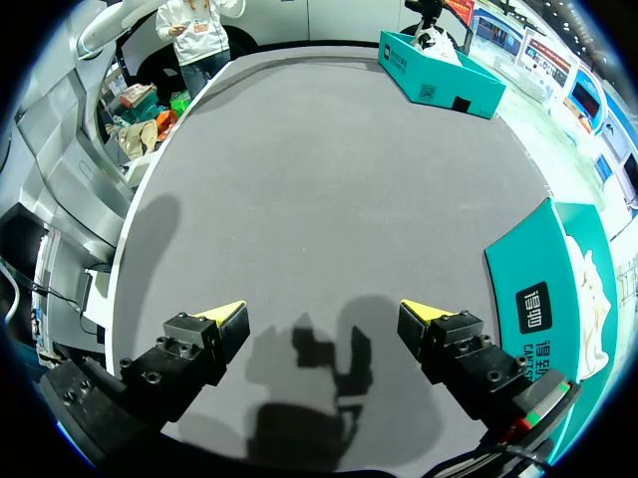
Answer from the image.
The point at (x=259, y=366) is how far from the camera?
7.6 in.
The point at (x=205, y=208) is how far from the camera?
11.5 in.
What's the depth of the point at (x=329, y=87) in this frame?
18.4 in.
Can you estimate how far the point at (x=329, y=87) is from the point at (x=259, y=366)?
23.7 in.
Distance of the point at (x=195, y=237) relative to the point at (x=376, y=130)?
14.4 in.
